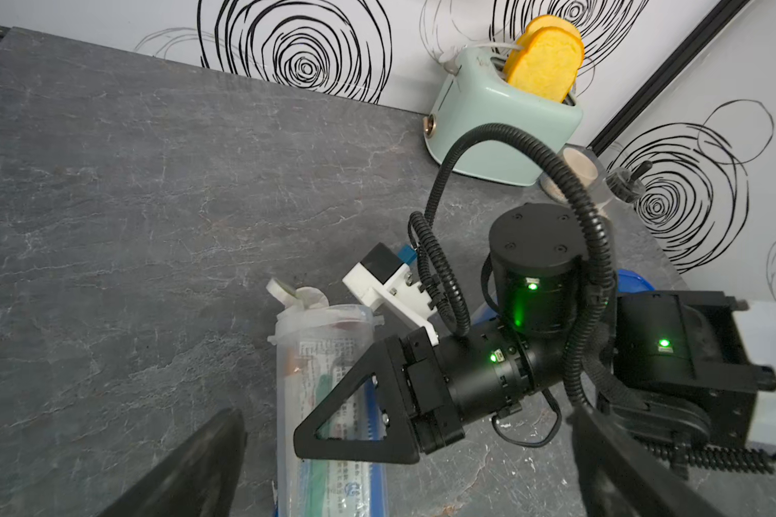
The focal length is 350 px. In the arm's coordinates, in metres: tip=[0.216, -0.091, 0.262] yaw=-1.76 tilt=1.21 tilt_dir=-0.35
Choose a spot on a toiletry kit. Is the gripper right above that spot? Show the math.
Toiletry kit: pixel (333, 485)
Spot straight below the gripper: (303, 487)
Offset right in the picture: about 0.016 m
Offset up in the picture: about 0.001 m
Picture right, in the arm's axes = (cos(yaw), sin(yaw)) = (cos(-1.76), sin(-1.76)) = (-0.188, -0.982)
Picture up, in the arm's axes = (-sin(yaw), cos(yaw)) = (0.982, -0.188)
Move = offset right * picture right + offset up * picture up = 0.016 * (-0.188, -0.982) + 0.001 * (0.982, -0.188) = (-0.002, -0.016) m
Target = tip + move = (0.216, -0.091) + (-0.002, -0.016) = (0.214, -0.107) m
Length of the move = sqrt((-0.002)^2 + (-0.016)^2) = 0.016 m
Lined up (within 0.02 m)? 0.016 < 0.02, so yes
